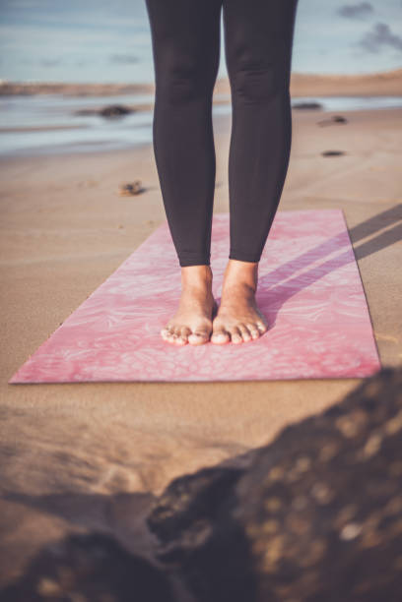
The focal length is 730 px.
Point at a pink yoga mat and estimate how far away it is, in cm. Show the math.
Location: (284, 295)
Edge pixels: (9, 381), (364, 292)
Size in pixels = √((364 - 9)² + (381 - 292)²) = 366 px
True size ≈ 70.5 cm
Depth = focal length × true size / size in pixels = 730 × 70.5 / 366 = 140.6 cm
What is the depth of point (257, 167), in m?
1.351
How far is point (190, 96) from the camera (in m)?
1.330
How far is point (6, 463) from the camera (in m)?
1.056
